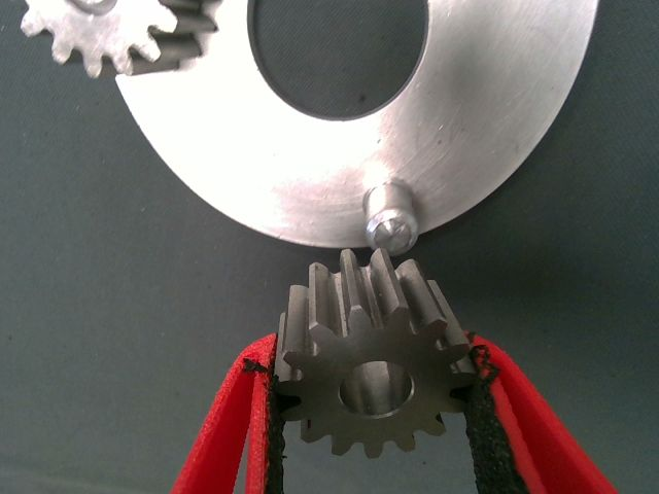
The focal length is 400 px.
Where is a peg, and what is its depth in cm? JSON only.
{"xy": [390, 218], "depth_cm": 11.3}
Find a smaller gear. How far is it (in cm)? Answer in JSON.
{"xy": [371, 376], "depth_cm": 9.1}
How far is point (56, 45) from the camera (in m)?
0.090
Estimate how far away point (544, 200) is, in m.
0.136
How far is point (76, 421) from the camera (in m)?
0.200
